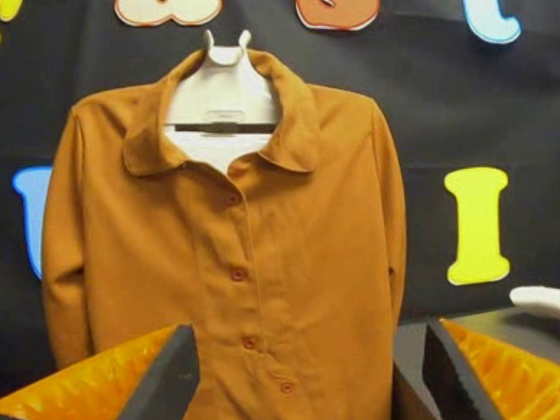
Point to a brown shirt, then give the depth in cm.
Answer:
x=233, y=274, 52.9 cm
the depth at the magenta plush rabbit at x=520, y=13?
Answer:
This image doesn't seem to have a magenta plush rabbit in it.
